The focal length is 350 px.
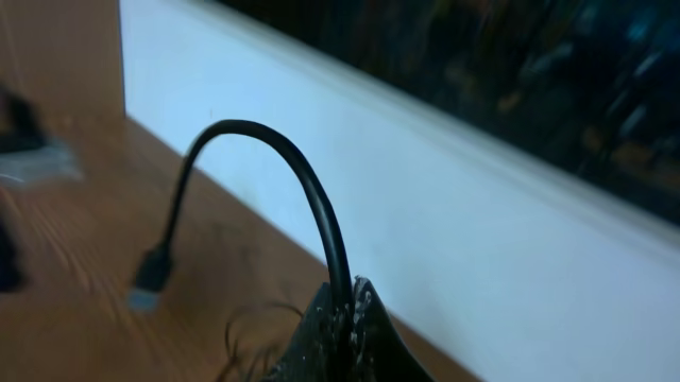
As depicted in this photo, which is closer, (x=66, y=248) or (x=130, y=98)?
(x=66, y=248)

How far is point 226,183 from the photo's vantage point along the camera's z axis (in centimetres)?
82.9

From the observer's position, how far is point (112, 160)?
794 mm

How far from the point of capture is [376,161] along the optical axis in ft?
1.916

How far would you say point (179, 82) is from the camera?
80.2 cm

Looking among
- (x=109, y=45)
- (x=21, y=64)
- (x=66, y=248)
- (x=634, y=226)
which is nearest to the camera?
(x=634, y=226)

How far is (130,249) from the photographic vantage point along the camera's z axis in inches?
24.46

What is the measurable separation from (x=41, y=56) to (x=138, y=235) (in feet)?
1.577

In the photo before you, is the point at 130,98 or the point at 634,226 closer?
the point at 634,226

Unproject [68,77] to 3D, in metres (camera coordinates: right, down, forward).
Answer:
(-0.644, -0.268, 0.819)

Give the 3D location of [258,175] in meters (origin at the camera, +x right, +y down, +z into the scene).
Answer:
(-0.171, -0.031, 0.758)

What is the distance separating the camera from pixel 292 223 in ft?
2.457

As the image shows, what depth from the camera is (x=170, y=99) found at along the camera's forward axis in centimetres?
84.2

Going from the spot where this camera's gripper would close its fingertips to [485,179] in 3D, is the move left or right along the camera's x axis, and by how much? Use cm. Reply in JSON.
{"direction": "right", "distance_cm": 21.5}

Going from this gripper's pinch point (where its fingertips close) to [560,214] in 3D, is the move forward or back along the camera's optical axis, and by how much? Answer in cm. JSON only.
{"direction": "forward", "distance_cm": 36.5}

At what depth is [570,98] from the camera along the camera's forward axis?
4.086 feet

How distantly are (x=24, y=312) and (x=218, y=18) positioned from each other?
0.589 m

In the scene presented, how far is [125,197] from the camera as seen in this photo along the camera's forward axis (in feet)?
2.354

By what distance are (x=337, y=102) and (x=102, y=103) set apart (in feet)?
2.349

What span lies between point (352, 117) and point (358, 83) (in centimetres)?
5.6

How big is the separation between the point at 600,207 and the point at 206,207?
27.80 inches

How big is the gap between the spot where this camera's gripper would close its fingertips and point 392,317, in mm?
629

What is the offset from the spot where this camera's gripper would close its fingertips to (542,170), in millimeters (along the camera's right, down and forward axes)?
(285, -62, 379)

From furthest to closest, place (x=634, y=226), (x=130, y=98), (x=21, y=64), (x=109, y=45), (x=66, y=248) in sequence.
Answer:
(x=130, y=98) → (x=109, y=45) → (x=21, y=64) → (x=66, y=248) → (x=634, y=226)

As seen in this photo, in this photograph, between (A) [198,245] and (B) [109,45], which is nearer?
(A) [198,245]

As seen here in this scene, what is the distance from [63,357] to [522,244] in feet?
2.154

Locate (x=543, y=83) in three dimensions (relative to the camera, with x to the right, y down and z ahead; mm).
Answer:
(761, -392, 1259)
